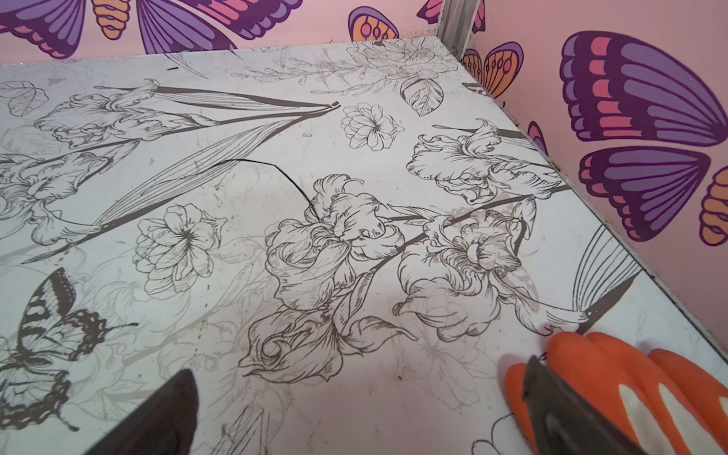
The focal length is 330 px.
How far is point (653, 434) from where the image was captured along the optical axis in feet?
0.500

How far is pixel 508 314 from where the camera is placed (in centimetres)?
20.4

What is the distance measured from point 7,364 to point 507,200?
31.1cm

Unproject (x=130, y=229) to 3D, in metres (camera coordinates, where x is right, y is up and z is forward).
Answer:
(-0.152, -0.001, 0.216)

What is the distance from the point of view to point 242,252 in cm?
21.3

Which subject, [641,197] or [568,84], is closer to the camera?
[641,197]

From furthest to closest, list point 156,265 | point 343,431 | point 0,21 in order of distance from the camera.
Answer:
1. point 0,21
2. point 156,265
3. point 343,431

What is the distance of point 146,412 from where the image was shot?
0.259 feet

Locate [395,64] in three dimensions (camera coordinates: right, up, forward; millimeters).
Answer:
(36, 176, 368)

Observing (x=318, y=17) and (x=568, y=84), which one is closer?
(x=568, y=84)

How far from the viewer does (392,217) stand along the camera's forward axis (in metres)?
0.239

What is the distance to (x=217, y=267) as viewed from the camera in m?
0.206

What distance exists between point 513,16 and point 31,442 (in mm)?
495

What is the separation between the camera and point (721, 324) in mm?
249

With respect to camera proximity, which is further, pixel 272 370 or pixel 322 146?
pixel 322 146

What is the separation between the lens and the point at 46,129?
262 millimetres

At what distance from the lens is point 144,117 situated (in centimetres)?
28.0

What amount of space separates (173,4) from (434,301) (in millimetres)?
395

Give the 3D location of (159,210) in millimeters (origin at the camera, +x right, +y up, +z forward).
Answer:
(-140, 12, 226)

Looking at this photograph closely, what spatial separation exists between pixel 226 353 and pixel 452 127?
0.250 meters

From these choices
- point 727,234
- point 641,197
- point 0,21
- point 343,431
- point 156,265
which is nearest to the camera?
point 343,431

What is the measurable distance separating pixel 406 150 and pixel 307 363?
0.178 metres

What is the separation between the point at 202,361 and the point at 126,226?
0.106 m
